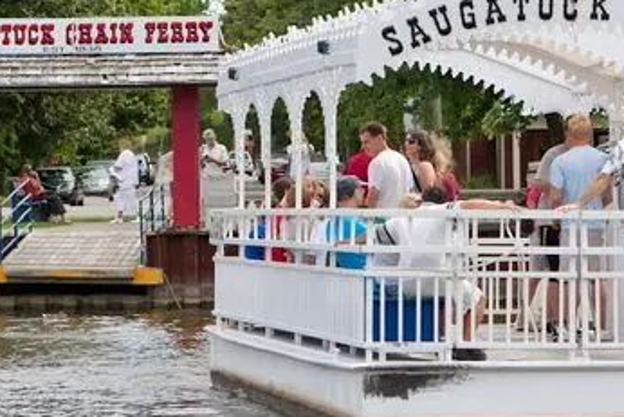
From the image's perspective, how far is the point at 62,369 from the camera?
99.2 ft

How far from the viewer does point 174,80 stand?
44.6 meters

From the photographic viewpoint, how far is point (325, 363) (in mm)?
21331

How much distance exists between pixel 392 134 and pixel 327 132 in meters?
39.4

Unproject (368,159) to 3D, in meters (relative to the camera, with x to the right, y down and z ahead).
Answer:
(0.51, -0.43, 24.63)

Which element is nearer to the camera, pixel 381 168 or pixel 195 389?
pixel 381 168

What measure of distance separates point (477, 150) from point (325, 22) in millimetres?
55133

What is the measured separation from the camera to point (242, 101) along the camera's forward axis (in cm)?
2614

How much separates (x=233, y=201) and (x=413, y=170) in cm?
2082

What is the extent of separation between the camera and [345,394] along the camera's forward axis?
21063 millimetres

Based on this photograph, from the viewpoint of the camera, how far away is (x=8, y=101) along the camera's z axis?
70.3 meters

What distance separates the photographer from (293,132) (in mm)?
23618

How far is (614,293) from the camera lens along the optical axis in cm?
2052

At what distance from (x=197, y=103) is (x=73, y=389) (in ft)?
61.0

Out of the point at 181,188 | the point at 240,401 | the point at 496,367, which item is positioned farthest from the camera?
the point at 181,188

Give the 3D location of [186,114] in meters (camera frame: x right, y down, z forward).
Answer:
(-2.05, -1.54, 45.41)

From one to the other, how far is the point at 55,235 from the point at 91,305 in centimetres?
273

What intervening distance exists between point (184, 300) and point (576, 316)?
22.6 meters

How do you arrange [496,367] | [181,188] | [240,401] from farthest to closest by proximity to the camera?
[181,188] > [240,401] > [496,367]

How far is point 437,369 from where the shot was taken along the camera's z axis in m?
20.2

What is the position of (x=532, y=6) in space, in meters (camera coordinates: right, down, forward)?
(1.68, -1.53, 20.98)

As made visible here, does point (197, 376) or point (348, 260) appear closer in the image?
point (348, 260)

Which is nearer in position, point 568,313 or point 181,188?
point 568,313
